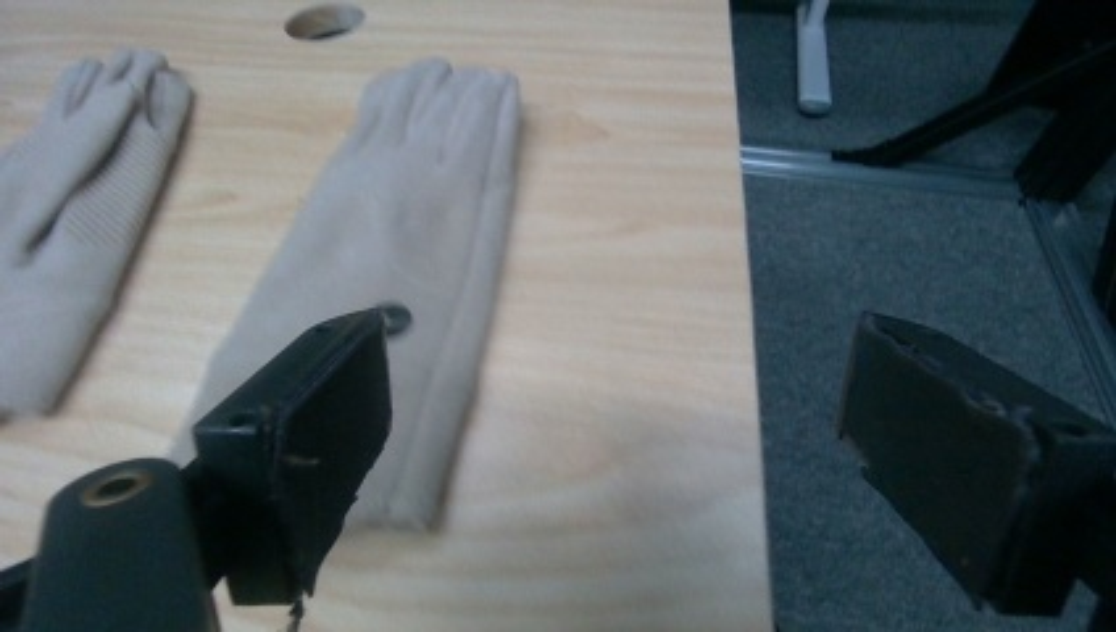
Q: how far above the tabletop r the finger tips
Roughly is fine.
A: 7 centimeters
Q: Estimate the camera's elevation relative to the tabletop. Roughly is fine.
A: 17 centimeters
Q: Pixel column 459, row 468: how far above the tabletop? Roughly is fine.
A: 0 centimeters
